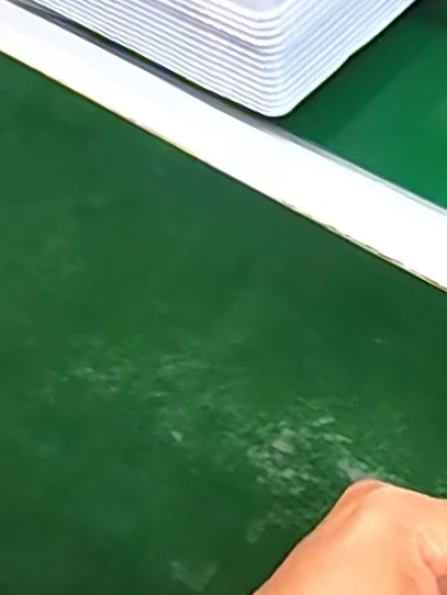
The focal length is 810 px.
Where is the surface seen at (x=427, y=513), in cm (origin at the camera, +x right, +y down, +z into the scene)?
(6.1, 6.4, 23.4)

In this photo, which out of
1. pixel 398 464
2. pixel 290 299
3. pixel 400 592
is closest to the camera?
pixel 400 592

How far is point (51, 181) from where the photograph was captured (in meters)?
0.457

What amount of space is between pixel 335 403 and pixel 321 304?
5.2 cm

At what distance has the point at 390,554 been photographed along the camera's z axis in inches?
9.12

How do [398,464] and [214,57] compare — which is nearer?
[398,464]

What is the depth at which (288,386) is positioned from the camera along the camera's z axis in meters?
0.368

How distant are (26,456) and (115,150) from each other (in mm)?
183

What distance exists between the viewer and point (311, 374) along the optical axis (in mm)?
370

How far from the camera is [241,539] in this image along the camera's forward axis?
32.7 cm

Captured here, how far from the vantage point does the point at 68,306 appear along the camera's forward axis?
1.345ft

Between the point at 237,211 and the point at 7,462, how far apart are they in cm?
16.7

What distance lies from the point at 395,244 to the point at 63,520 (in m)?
0.202

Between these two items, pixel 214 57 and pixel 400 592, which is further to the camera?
pixel 214 57

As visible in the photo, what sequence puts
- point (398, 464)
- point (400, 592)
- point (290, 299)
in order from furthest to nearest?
point (290, 299)
point (398, 464)
point (400, 592)

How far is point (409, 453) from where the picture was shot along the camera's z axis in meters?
0.339

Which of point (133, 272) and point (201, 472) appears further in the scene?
point (133, 272)

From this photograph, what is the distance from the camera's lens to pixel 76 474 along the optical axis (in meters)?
0.354

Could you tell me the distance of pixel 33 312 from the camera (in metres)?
0.412

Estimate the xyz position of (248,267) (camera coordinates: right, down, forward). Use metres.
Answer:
(0.014, -0.015, 0.410)

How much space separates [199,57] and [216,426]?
0.200 m

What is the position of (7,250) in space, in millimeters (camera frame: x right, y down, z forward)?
(-111, -24, 436)

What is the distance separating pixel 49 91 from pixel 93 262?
132 mm
